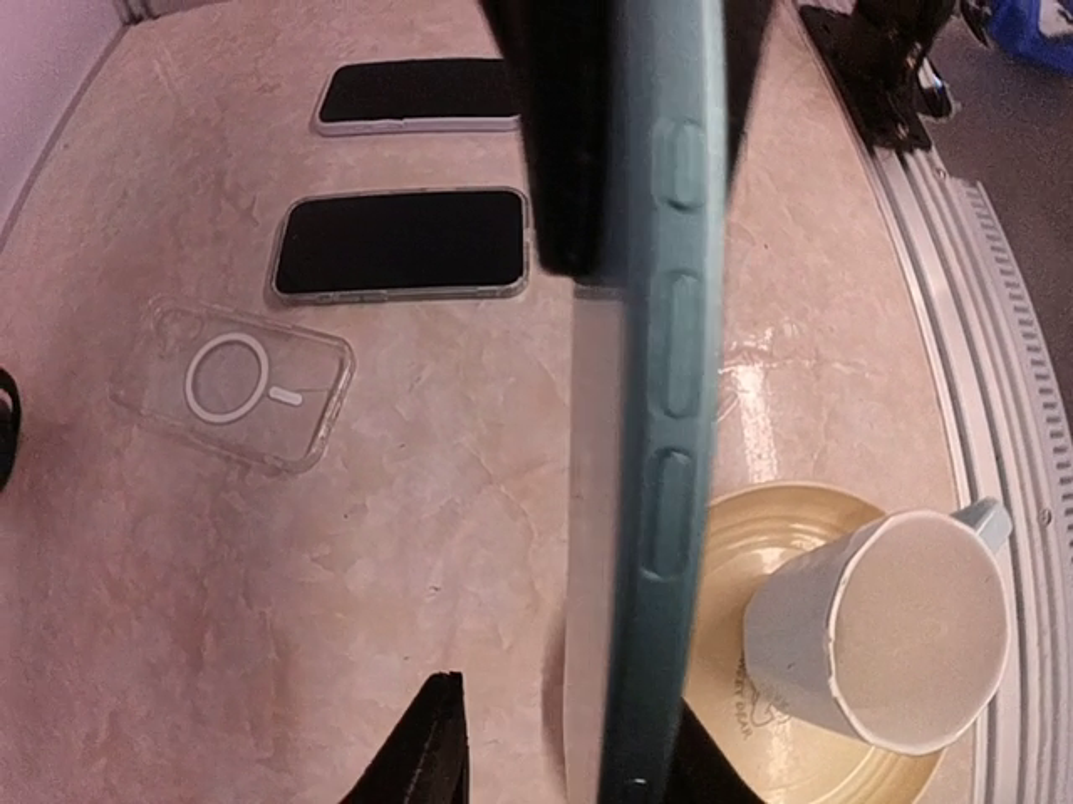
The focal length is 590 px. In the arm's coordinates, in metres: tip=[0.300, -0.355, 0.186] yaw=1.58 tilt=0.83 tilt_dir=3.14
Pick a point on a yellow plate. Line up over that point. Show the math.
Yellow plate: at (795, 762)
Where the gripper would land: (542, 653)
Offset right in the image ≈ 0.122 m
Offset up in the image ≈ -0.068 m
Image right, in the arm's axes = (cos(yaw), sin(yaw)) = (cos(1.58), sin(1.58)) = (-0.009, 1.000)
Image up, in the arm's axes = (-sin(yaw), cos(yaw)) = (-1.000, -0.009)
Move = offset right · image right + offset up · image up = 0.122 · (-0.009, 1.000) + (-0.068) · (-1.000, -0.009) = (0.067, 0.123) m
Target = tip + move = (0.300, -0.355) + (0.067, 0.123) = (0.367, -0.232) m
Length of the move = √(0.067² + 0.123²) = 0.140 m
Already lined up (within 0.02 m)? 0.140 ≥ 0.02, so no
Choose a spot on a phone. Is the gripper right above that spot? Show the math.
Phone: at (430, 243)
Where the gripper would land: (542, 653)
Offset right in the image ≈ -0.060 m
Offset up in the image ≈ 0.222 m
Image right, in the arm's axes = (cos(yaw), sin(yaw)) = (cos(1.58), sin(1.58)) = (-0.009, 1.000)
Image up, in the arm's axes = (-sin(yaw), cos(yaw)) = (-1.000, -0.009)
Move = offset right · image right + offset up · image up = -0.060 · (-0.009, 1.000) + 0.222 · (-1.000, -0.009) = (-0.221, -0.062) m
Target = tip + move = (0.300, -0.355) + (-0.221, -0.062) = (0.079, -0.417) m
Length of the move = √((-0.221)² + (-0.062)²) = 0.230 m
Lined up (within 0.02 m)? 0.230 ≥ 0.02, so no
